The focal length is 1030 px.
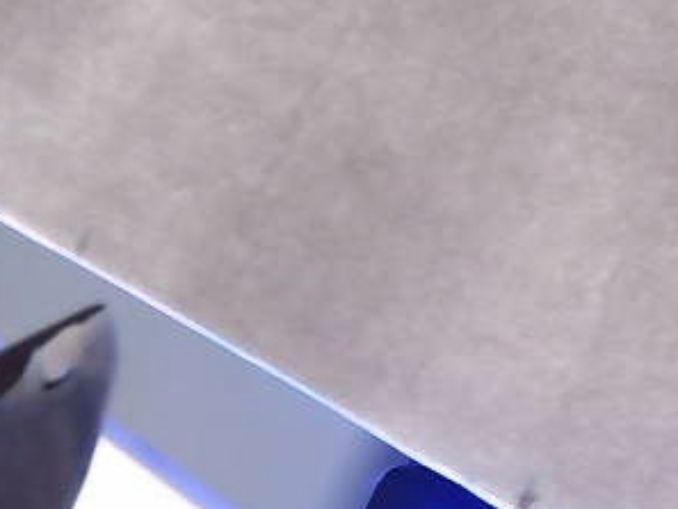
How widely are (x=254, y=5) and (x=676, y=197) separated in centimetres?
20.3

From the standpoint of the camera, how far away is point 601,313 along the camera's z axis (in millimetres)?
324

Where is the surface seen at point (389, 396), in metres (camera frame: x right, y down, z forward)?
(0.017, 0.048, 0.358)

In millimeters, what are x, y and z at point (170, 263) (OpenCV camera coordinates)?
(-66, 3, 423)

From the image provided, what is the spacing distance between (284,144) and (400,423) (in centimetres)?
12.0

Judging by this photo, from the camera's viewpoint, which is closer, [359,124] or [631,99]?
[631,99]

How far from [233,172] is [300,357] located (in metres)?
0.083

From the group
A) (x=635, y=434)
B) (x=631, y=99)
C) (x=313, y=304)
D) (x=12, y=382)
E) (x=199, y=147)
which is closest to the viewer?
(x=12, y=382)

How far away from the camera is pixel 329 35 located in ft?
1.336

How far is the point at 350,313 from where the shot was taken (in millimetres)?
374

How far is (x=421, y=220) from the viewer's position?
36.6cm

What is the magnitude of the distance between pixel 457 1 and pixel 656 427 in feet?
0.563

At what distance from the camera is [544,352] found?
33.1 centimetres

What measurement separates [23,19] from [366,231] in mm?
229

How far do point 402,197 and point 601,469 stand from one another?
11.8 centimetres

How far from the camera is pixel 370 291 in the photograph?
1.217 feet

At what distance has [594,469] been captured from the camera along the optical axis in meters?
0.315

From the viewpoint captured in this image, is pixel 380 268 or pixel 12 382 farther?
pixel 380 268

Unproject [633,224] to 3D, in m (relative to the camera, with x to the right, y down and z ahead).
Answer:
(0.094, -0.009, 0.323)

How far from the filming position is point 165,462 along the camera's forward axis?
0.422 meters

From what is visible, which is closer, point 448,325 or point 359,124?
point 448,325

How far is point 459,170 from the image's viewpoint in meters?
0.362

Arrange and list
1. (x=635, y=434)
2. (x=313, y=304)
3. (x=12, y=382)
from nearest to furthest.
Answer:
(x=12, y=382) < (x=635, y=434) < (x=313, y=304)
